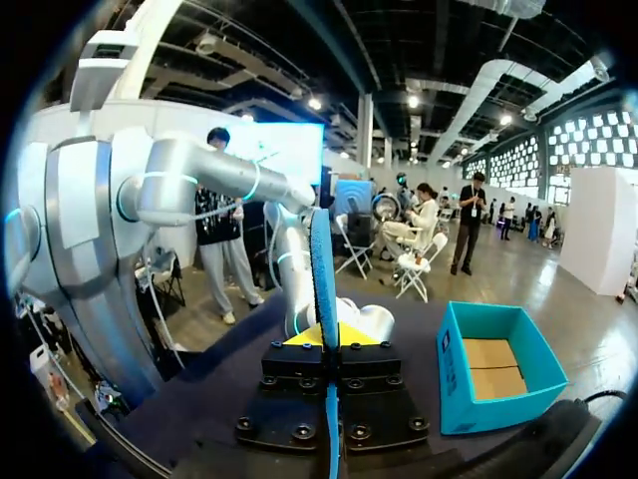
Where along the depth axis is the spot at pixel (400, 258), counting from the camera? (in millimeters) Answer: around 2300 mm
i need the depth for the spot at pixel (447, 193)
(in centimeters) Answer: around 601.2 cm
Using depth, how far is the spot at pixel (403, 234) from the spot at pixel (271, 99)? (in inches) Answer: around 187.0 in
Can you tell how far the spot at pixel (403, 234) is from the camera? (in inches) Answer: around 100.6 in
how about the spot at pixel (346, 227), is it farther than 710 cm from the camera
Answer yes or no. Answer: no
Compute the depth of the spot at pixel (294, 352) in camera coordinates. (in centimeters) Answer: around 8.2 cm
